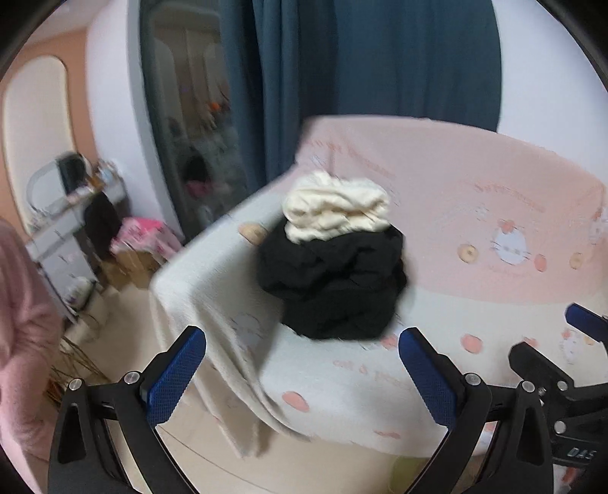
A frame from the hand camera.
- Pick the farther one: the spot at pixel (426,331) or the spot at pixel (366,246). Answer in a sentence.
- Out of the spot at pixel (426,331) and the spot at pixel (366,246), the one further from the camera is the spot at pixel (426,331).
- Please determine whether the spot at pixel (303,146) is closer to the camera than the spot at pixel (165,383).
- no
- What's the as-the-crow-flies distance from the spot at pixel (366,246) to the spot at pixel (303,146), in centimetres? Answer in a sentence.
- The 3D distance between the spot at pixel (366,246) and the spot at pixel (303,146) comes to 50.4 centimeters.
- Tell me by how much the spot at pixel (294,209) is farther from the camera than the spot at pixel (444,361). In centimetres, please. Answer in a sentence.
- The distance from the camera to the spot at pixel (294,209) exceeds that to the spot at pixel (444,361) by 28.1 centimeters.
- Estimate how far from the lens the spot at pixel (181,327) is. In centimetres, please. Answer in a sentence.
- Looking through the camera, the spot at pixel (181,327) is about 32.0 centimeters away.
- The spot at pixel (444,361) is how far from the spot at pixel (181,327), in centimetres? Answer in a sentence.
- The 3D distance between the spot at pixel (181,327) and the spot at pixel (444,361) comes to 35.3 centimeters.
